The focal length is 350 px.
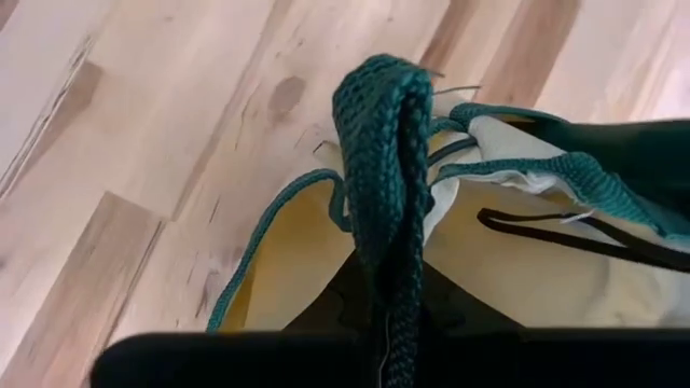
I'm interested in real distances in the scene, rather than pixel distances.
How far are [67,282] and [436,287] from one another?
226 millimetres

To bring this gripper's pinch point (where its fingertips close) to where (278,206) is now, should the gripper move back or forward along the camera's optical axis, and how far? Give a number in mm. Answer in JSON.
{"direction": "forward", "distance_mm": 110}

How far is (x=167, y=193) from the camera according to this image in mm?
209

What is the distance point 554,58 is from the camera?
246 mm

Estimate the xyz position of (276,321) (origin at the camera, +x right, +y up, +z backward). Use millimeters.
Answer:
(-48, -82, -223)

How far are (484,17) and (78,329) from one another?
0.324 metres

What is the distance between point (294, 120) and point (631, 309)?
0.911 ft

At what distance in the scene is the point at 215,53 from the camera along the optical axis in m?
0.211

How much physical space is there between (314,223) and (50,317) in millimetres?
162

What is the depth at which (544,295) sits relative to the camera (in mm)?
246

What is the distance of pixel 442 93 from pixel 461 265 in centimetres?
11.8

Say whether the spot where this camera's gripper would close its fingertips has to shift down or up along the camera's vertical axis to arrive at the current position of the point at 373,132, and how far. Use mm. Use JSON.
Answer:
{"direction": "up", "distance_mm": 31}

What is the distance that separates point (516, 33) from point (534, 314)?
0.198 m

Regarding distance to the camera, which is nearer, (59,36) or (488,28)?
(59,36)

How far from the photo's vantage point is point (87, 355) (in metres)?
0.203

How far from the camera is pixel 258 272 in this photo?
0.222 meters

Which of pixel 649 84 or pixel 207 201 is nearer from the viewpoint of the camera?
pixel 207 201

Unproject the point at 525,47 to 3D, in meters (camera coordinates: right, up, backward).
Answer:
(0.122, 0.103, -0.242)

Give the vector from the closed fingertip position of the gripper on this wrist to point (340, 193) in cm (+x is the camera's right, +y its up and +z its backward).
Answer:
(-1.8, 1.9, -11.5)

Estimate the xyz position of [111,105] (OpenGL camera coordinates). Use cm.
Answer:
(-14.1, 5.3, -20.3)

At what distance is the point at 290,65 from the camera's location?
0.219m

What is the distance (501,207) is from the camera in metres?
0.239

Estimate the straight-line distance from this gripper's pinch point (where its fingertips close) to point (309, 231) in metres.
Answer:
0.120

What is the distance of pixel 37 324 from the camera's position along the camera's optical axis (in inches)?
7.83
